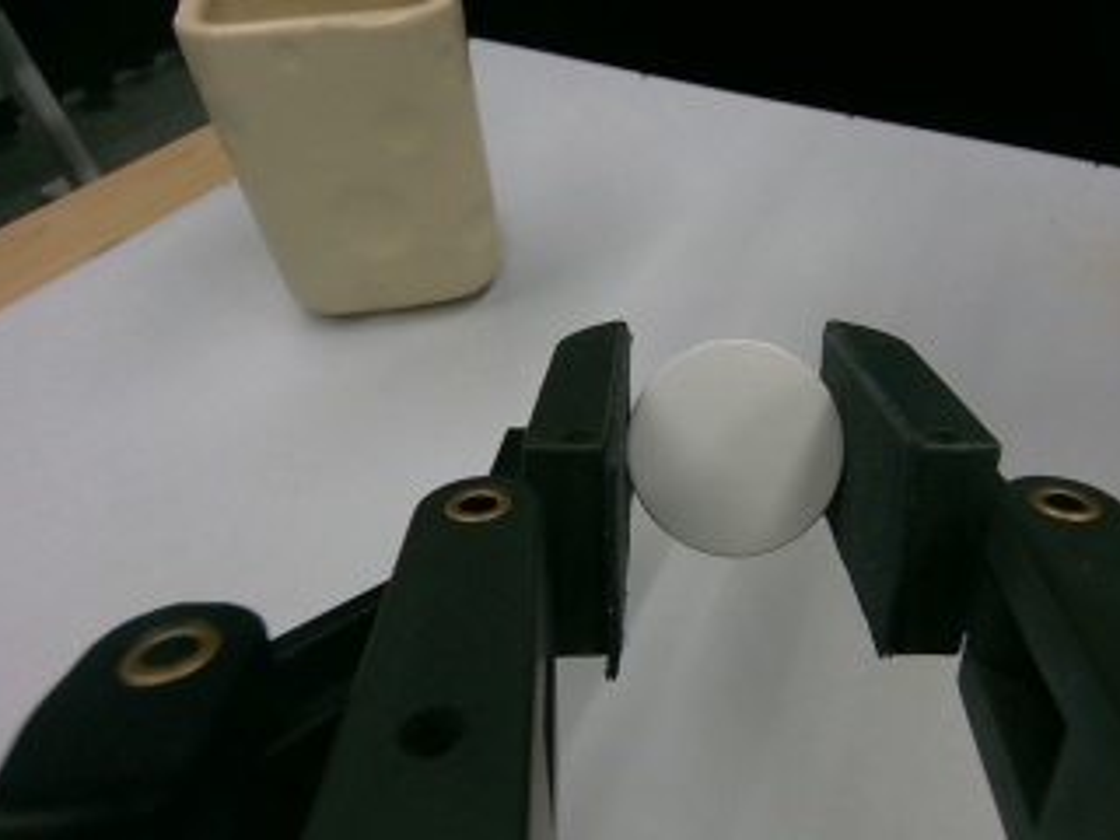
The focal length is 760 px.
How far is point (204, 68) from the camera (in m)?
0.218
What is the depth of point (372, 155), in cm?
24.2
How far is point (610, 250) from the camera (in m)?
0.324
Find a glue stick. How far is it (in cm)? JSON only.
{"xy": [736, 449], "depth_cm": 8.8}
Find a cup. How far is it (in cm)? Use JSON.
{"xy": [351, 159], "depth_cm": 24.2}
